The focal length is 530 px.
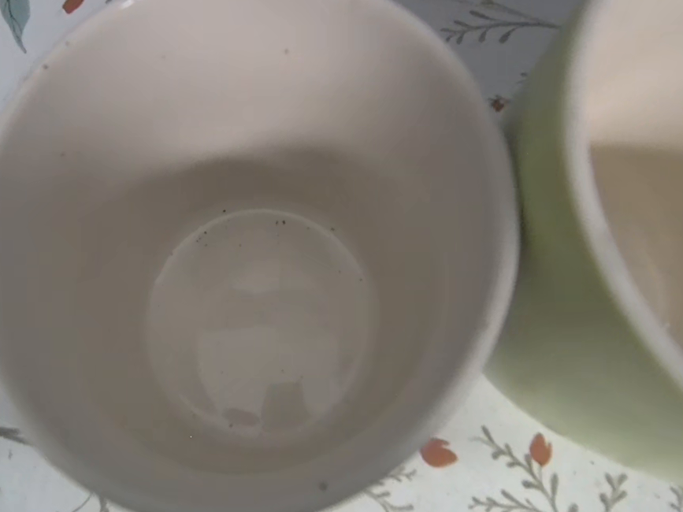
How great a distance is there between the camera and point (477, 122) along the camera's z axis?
3.47 inches

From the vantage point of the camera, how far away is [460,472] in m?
0.16

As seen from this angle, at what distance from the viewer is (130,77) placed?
9.7cm

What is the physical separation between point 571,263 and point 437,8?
142 mm

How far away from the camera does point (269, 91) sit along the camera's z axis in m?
0.11

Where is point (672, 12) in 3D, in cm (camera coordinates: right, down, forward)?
(5.1, -3.7, 9.8)

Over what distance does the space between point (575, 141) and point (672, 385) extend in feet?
0.09

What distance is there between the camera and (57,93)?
0.288 ft

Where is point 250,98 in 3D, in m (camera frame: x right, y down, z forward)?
(-0.020, -0.031, 0.110)

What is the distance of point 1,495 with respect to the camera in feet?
0.49

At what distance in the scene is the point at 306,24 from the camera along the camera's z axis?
0.10 meters

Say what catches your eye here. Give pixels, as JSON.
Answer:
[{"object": "lilac mug", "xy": [240, 231]}]

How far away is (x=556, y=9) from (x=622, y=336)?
0.506ft

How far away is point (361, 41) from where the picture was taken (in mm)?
97

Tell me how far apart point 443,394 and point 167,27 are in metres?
0.08
